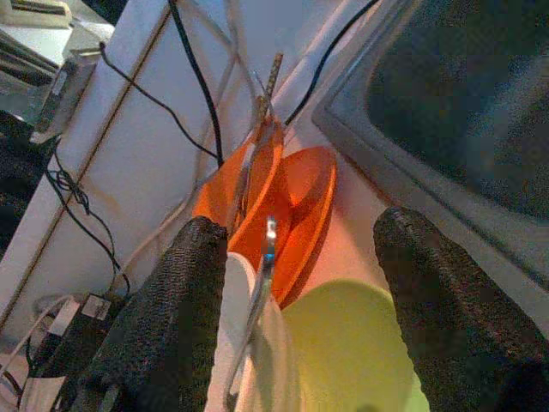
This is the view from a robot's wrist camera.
Question: what is distance of the surface at [544, 301] to the camera
Report lengths in cm. Digits only.
Answer: 11.5

Question: Under 6 centimetres from the camera, the metal fork located at [265, 275]?
Answer: No

Question: Quick one: the surface at [401, 257] or the surface at [128, 196], which is farther out from the camera?
Answer: surface at [128, 196]

Question: Of the surface at [153, 366] and the surface at [169, 260], which sits deeper in the scene?
Answer: surface at [169, 260]

Question: Measure how far the surface at [401, 257] and the surface at [128, 196] are from each other. Report lengths in cm. Digits only.
Answer: 46.0

